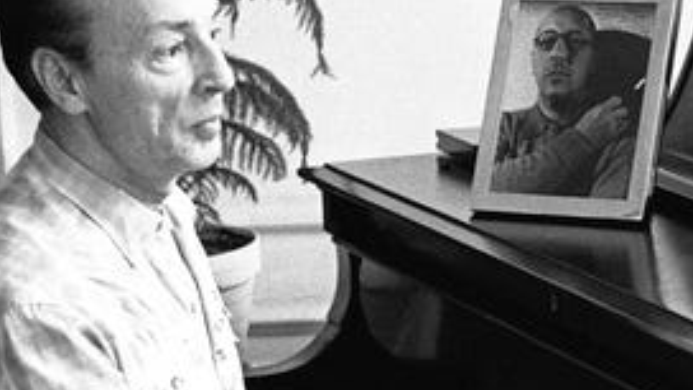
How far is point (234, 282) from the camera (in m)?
3.547
